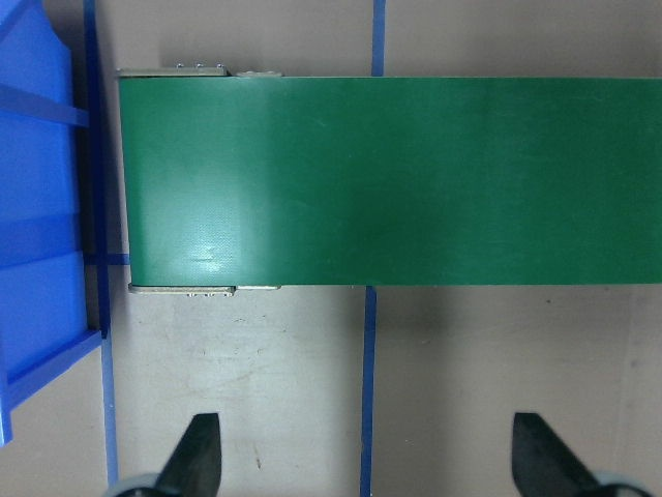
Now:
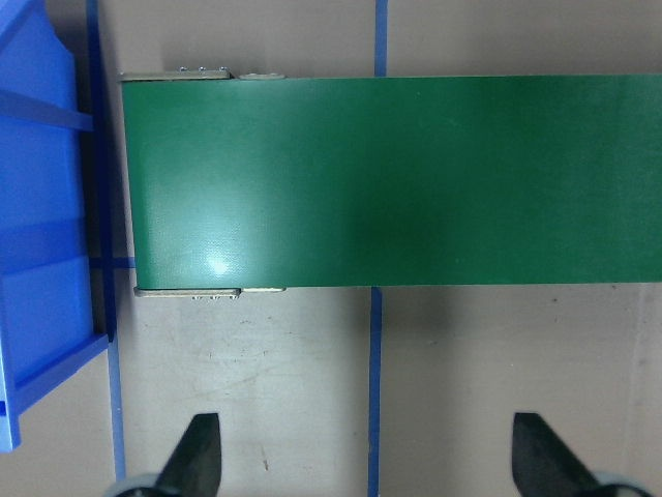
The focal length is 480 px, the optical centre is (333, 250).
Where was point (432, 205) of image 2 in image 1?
[427, 205]
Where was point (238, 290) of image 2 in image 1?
[233, 288]
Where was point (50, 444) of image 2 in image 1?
[41, 441]
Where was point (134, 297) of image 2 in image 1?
[129, 294]
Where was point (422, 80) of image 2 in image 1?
[418, 80]
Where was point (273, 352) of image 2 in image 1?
[267, 350]
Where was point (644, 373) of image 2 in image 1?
[636, 375]
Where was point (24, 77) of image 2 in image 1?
[20, 71]
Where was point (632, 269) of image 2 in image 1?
[624, 271]
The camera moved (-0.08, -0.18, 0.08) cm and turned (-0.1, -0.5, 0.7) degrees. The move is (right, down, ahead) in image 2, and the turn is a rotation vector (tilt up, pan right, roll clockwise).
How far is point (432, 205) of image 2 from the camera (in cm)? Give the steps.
Match in image 1: (427, 205)
Lens distortion: small
Without the rotation = (427, 205) rotated by (0.1, 0.5, -0.7) degrees = (431, 203)
Parallax in y = 203 - 205 = -2 px, too small to triangulate
Estimated depth: about 35.2 cm
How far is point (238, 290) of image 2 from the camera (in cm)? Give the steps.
Match in image 1: (233, 288)
Lens distortion: small
Without the rotation = (233, 288) rotated by (0.1, 0.5, -0.7) degrees = (238, 288)
Parallax in y = 288 - 290 = -2 px, too small to triangulate
Estimated depth: about 36.2 cm
